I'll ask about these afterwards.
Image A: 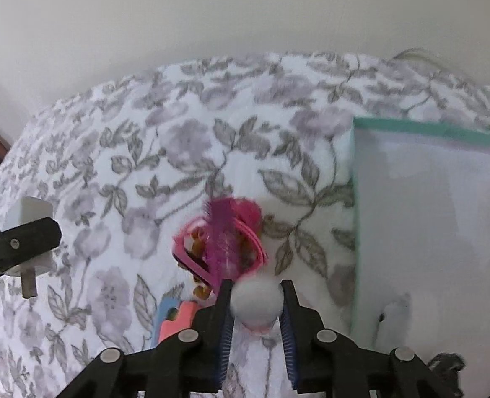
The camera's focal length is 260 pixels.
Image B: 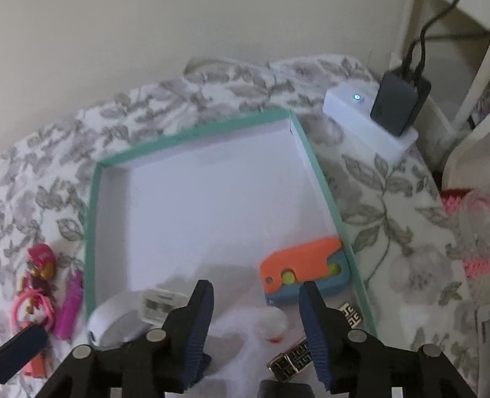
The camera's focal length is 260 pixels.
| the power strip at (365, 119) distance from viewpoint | 252 millimetres |
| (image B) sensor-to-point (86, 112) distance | 375 millimetres |
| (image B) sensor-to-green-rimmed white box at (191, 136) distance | 272 millimetres |
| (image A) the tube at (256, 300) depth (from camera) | 83 millimetres |
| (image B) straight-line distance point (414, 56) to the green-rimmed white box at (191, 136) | 449 millimetres |
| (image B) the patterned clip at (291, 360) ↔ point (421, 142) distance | 378 millimetres |
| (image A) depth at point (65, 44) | 418 millimetres |
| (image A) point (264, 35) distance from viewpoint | 361 millimetres |
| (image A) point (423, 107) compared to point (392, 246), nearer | point (392, 246) |
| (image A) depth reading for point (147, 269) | 223 millimetres |
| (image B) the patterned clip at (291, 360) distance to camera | 160 millimetres |
